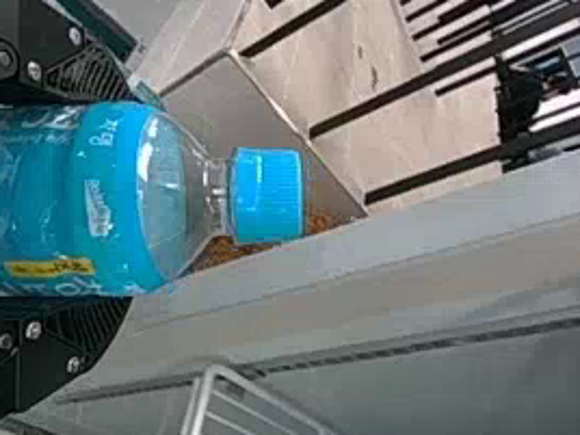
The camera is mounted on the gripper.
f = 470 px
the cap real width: 2.5 centimetres
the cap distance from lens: 16.2 centimetres
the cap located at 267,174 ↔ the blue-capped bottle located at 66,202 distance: 6.4 centimetres
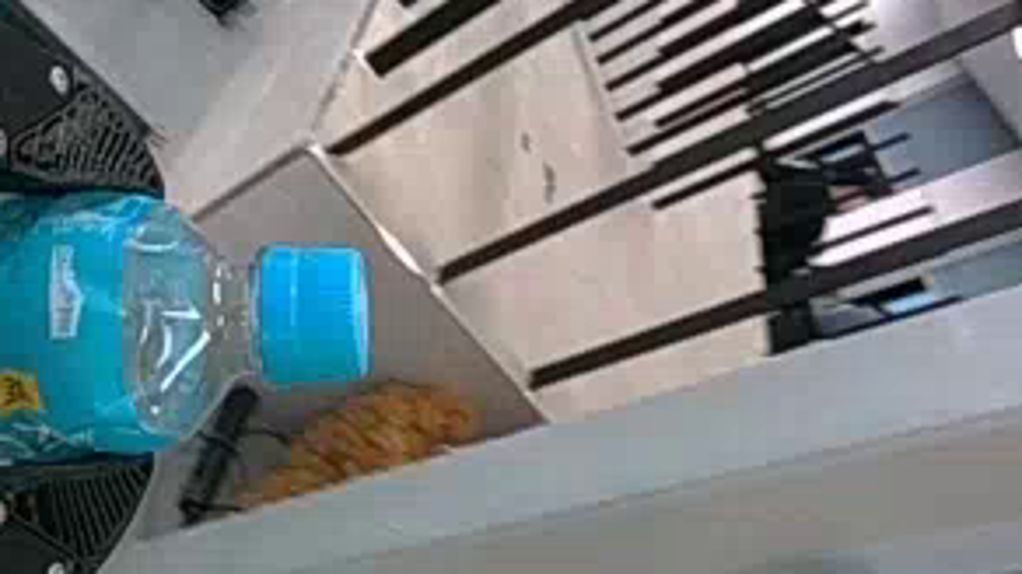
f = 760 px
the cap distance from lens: 17.3 centimetres
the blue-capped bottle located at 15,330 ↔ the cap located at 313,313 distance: 6.1 centimetres
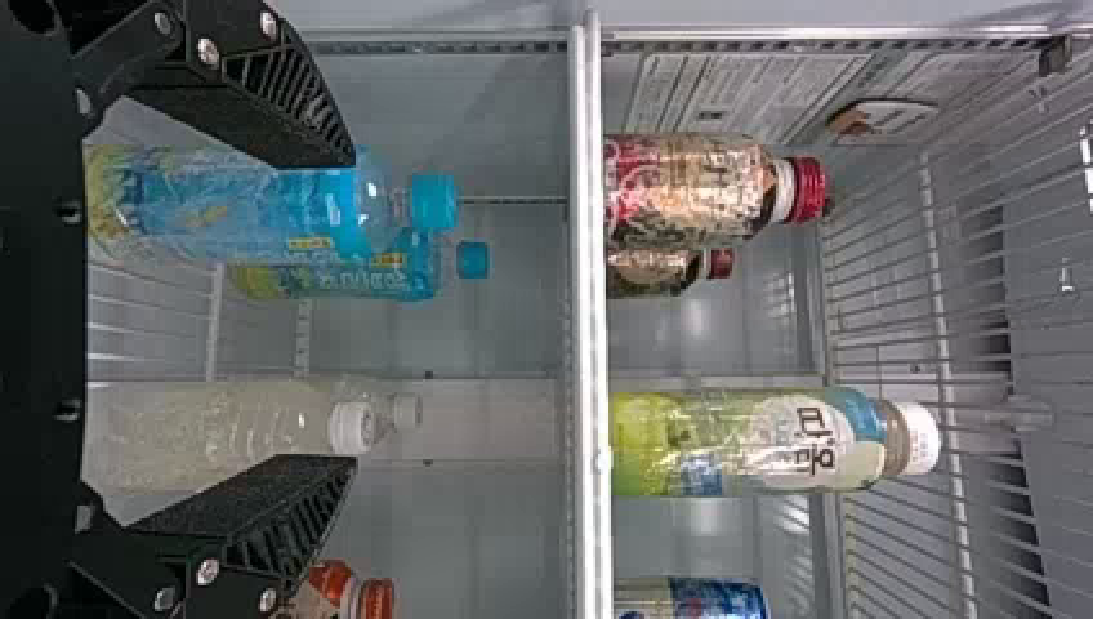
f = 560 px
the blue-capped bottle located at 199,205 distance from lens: 28.8 centimetres
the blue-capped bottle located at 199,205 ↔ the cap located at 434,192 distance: 12.0 centimetres
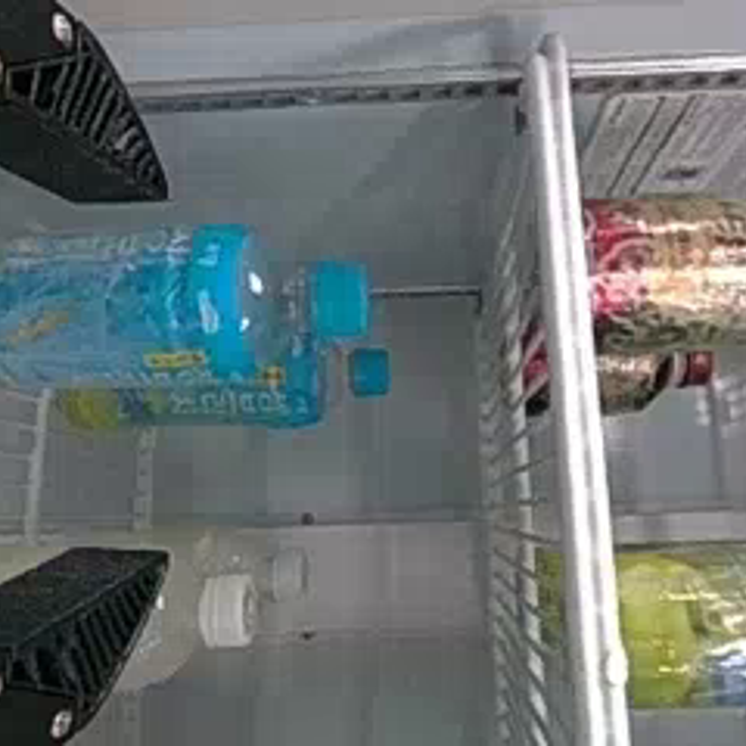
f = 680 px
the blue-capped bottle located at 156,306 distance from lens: 25.3 centimetres
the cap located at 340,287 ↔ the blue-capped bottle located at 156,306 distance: 7.0 centimetres
